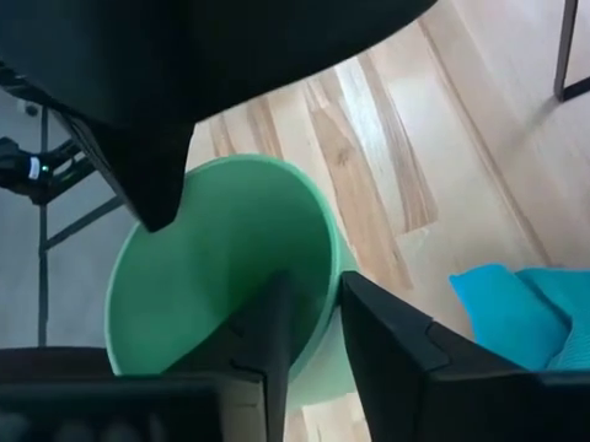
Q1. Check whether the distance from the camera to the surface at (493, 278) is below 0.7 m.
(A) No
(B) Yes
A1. (B) Yes

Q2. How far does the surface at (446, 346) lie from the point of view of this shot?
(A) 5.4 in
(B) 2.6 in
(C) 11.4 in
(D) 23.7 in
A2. (B) 2.6 in

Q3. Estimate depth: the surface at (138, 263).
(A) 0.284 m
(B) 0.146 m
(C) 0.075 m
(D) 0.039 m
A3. (B) 0.146 m

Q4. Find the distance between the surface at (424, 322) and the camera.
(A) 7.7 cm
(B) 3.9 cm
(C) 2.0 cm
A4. (A) 7.7 cm

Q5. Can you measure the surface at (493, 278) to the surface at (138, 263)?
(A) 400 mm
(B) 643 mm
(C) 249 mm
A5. (C) 249 mm

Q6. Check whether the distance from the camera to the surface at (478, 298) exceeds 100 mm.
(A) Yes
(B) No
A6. (A) Yes

